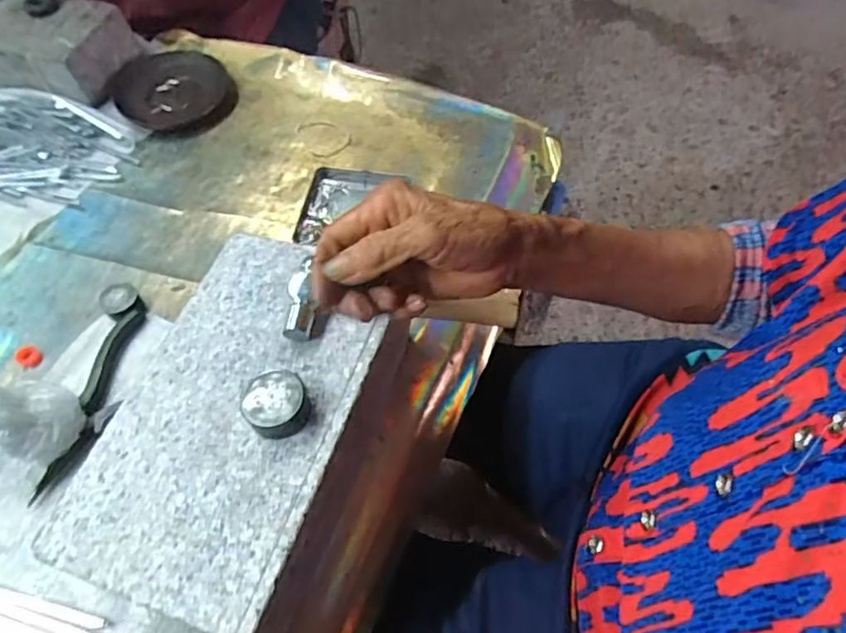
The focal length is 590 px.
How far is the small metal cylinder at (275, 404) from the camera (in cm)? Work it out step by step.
Endpoints: (239, 405), (311, 405)
Real span ≈ 4.3 cm
Apparent span = 311 - 239 = 72 px
Depth = focal length · real span / apparent span = 590 · 4.3 / 72 = 35.2 cm
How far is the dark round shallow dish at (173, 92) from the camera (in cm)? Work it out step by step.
Endpoints: (113, 101), (234, 83)
Real span ≈ 13.4 cm
Apparent span = √((234 - 113)² + (101 - 83)²) = 122 px
Depth = focal length · real span / apparent span = 590 · 13.4 / 122 = 64.8 cm
